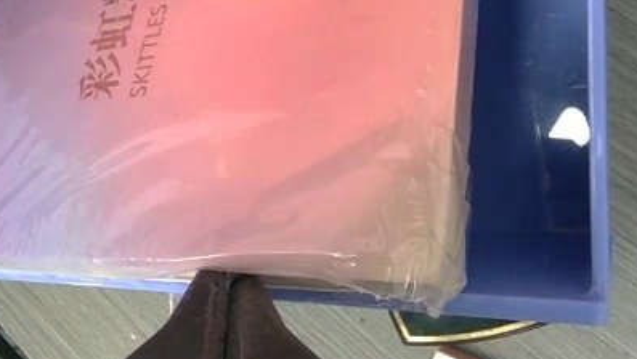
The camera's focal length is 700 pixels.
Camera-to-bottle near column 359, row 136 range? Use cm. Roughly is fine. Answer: Not found
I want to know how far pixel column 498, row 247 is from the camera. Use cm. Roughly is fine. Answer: 17 centimetres
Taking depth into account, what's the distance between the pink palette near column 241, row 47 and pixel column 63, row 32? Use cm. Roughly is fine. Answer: 6 centimetres
